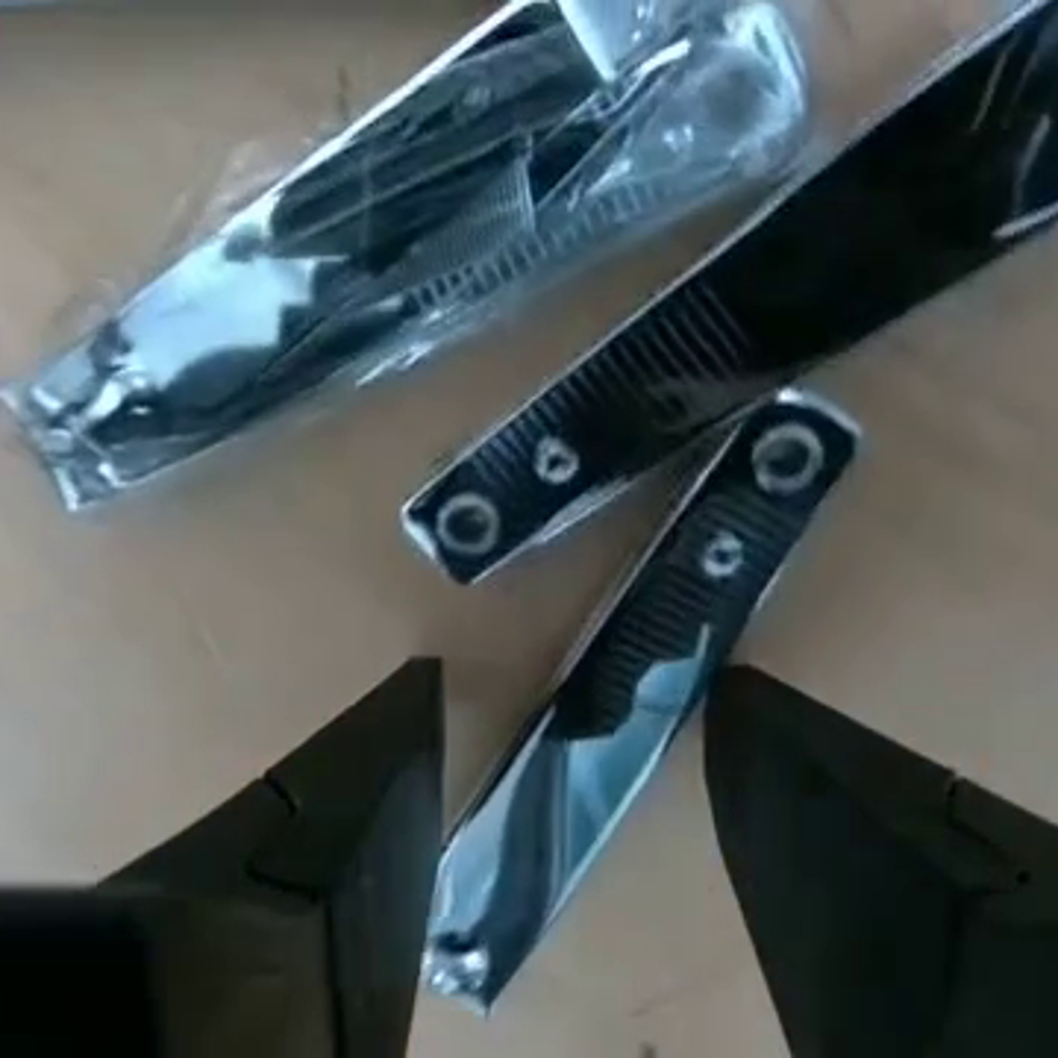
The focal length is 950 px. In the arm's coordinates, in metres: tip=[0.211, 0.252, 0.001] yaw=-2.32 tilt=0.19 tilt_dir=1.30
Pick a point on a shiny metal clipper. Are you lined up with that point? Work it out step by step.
Shiny metal clipper: pixel (636, 692)
Where the gripper would land: (569, 693)
Offset right in the picture ≈ 0.007 m
Offset up in the picture ≈ 0.007 m
Picture right, in the arm's axes = (cos(yaw), sin(yaw)) = (cos(-2.32), sin(-2.32)) = (-0.681, -0.732)
Picture up, in the arm's axes = (-sin(yaw), cos(yaw)) = (0.732, -0.681)
Move = offset right × picture right + offset up × picture up = 0.007 × (-0.681, -0.732) + 0.007 × (0.732, -0.681) = (0.000, -0.010) m
Target = tip + move = (0.211, 0.252) + (0.000, -0.010) = (0.211, 0.242) m
Distance to move = √(0.000² + (-0.010)²) = 0.010 m
Lined up (within 0.02 m)? 0.010 < 0.02, so yes
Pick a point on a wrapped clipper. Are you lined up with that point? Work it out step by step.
Wrapped clipper: pixel (401, 251)
Where the gripper would land: (569, 693)
Offset right in the picture ≈ -0.016 m
Offset up in the picture ≈ 0.051 m
Picture right, in the arm's axes = (cos(yaw), sin(yaw)) = (cos(-2.32), sin(-2.32)) = (-0.681, -0.732)
Picture up, in the arm's axes = (-sin(yaw), cos(yaw)) = (0.732, -0.681)
Move = offset right × picture right + offset up × picture up = -0.016 × (-0.681, -0.732) + 0.051 × (0.732, -0.681) = (0.048, -0.023) m
Target = tip + move = (0.211, 0.252) + (0.048, -0.023) = (0.259, 0.229) m
Distance to move = √(0.048² + (-0.023)²) = 0.053 m
Lined up (within 0.02 m)? 0.053 ≥ 0.02, so no
